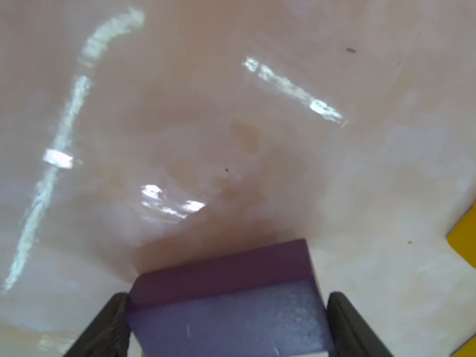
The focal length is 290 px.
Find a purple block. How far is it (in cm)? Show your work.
Pixel: (231, 310)
Edge pixels: (135, 335), (319, 293)
Size in the image = √((319 − 135)² + (335 − 293)²) = 189 px
Actual size ≈ 5.7 cm
Distance from the camera = focal length × actual size ÷ size in the image = 290 × 5.7 ÷ 189 = 8.7 cm
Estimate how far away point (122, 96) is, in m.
0.076
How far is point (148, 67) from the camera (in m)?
0.074
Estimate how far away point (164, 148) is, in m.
0.084
